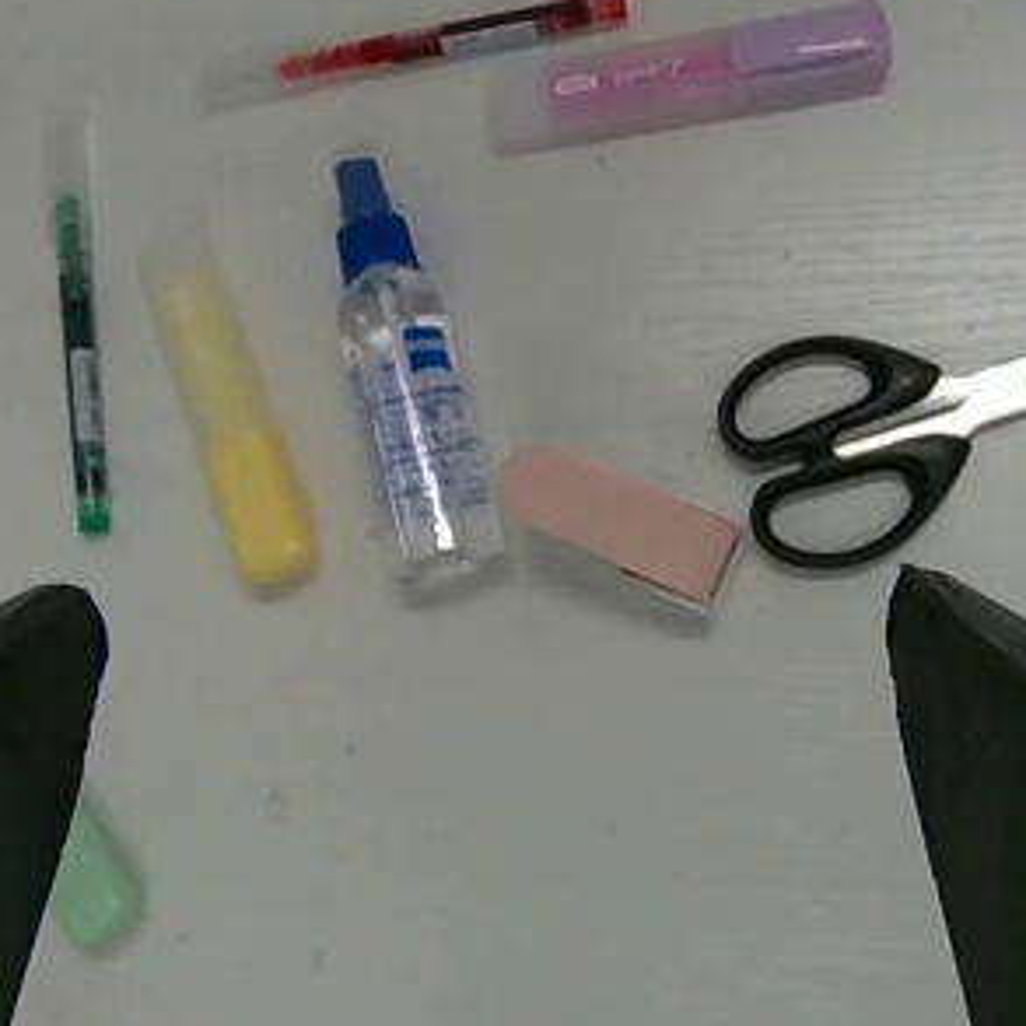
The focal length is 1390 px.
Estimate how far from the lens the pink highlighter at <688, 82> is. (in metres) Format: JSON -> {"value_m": 0.40}
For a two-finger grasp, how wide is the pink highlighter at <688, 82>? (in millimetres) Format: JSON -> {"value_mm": 27}
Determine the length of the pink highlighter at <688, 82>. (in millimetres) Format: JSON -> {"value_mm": 121}
